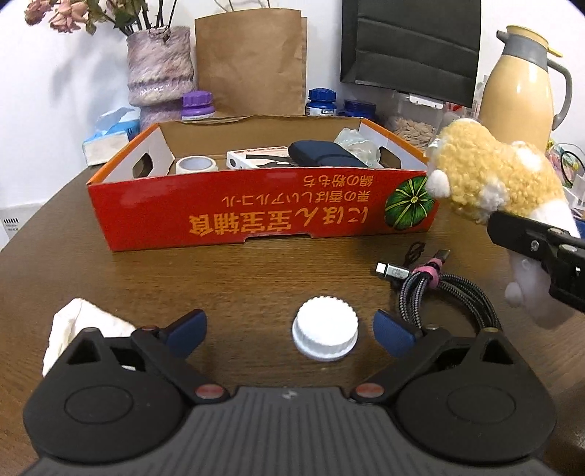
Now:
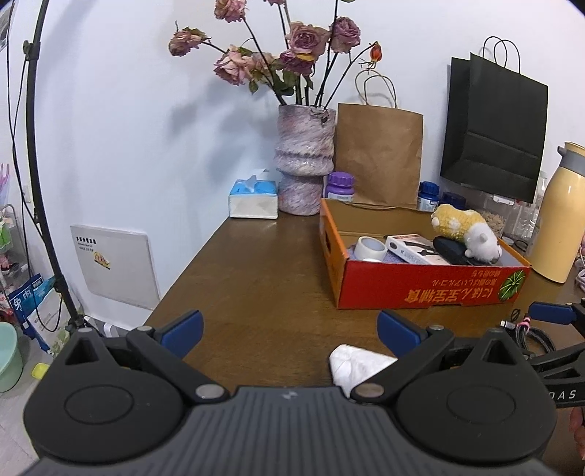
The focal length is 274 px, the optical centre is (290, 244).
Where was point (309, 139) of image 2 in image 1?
[152, 63]
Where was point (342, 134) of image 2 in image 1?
[201, 50]
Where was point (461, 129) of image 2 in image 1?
[353, 18]
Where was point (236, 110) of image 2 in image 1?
[104, 56]
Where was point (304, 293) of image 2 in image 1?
[93, 235]
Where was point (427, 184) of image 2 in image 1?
[318, 91]
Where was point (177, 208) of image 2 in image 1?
[70, 169]
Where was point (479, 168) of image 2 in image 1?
[383, 61]
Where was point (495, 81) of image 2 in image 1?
out of view
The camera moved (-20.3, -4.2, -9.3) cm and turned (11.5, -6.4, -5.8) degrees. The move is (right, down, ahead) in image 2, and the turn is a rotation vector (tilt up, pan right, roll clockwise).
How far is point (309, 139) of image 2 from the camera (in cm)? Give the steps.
Same point in image 1: (152, 63)
Lens distortion: too large to triangulate
Estimated depth ≈ 51.9 cm
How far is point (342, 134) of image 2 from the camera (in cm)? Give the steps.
Same point in image 1: (201, 50)
Lens distortion: too large to triangulate
Estimated depth ≈ 57.8 cm
